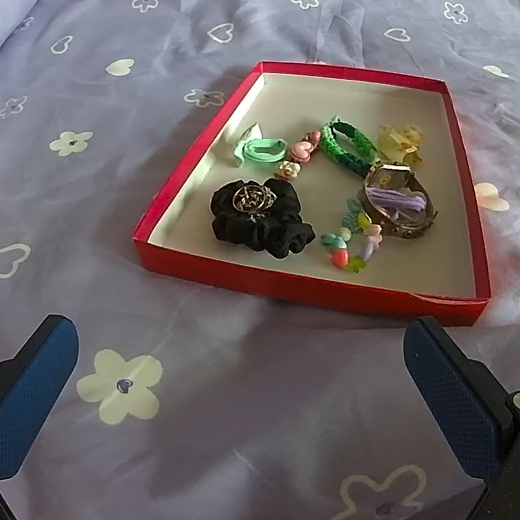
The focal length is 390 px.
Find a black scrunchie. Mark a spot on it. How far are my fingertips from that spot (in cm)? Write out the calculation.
Where the fingertips would meet: at (241, 310), depth ≈ 13.1 cm
Black scrunchie: at (278, 233), depth ≈ 22.8 cm
Ahead = object depth − fingertip depth = 22.8 − 13.1 = 9.7 cm
Right of the fingertips ≈ 2.2 cm
Down from the fingertips ≈ -2.0 cm
Total distance = √(ahead² + right² + down²) = √(9.7² + 2.2² + (-2.0)²) = 10.1 cm
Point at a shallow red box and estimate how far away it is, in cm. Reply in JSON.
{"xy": [435, 276], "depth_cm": 21.9}
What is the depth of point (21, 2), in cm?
50.8
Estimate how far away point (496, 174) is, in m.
0.29
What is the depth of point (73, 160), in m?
0.33
